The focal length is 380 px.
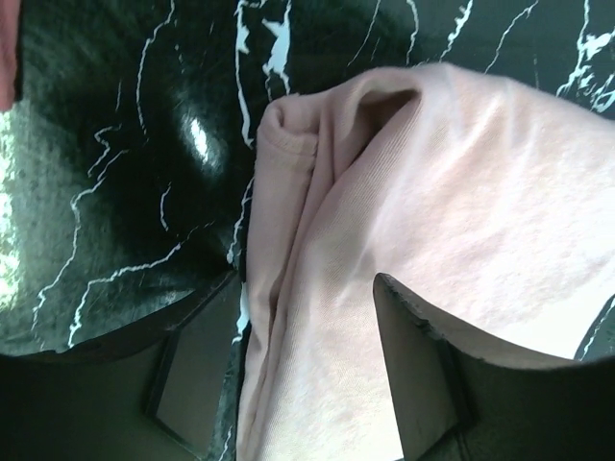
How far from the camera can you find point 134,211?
0.403 ft

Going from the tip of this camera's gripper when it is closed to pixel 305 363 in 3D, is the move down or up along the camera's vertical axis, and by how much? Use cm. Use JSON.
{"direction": "down", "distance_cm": 3.5}

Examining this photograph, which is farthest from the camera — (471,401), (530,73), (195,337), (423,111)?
(530,73)

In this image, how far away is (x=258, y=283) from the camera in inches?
5.75

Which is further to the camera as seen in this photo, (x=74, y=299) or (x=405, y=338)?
(x=74, y=299)

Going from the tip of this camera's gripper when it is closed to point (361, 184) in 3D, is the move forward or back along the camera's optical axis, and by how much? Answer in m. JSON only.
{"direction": "back", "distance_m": 0.025}

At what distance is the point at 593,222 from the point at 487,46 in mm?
111

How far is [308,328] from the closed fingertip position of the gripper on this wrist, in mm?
19

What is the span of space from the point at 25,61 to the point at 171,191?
0.050 meters

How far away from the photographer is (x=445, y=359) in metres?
0.073

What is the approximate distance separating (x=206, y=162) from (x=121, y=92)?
1.26 inches

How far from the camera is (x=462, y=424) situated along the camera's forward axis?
65mm

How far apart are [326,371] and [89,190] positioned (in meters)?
0.118

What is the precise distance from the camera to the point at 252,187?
0.138 m

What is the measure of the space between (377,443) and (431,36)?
0.201 m

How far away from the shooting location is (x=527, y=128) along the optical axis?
151mm

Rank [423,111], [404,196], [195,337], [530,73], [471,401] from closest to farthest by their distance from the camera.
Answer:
1. [471,401]
2. [195,337]
3. [423,111]
4. [404,196]
5. [530,73]

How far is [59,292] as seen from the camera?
124 millimetres

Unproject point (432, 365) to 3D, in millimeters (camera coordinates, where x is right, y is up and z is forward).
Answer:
(27, -28, 81)

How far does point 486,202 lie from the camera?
16.2 centimetres

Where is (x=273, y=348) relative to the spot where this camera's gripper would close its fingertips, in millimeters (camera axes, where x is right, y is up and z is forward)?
(-13, -28, 6)

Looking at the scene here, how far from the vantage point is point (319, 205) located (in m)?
0.133

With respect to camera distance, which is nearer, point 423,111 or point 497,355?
point 497,355

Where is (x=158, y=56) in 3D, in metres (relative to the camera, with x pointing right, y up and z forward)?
(-0.043, 0.051, 0.107)

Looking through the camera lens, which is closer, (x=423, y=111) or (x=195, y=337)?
(x=195, y=337)

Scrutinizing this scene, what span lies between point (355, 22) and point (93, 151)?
94 mm

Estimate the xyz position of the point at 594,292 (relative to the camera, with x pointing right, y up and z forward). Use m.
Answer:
(0.176, -0.036, 0.229)
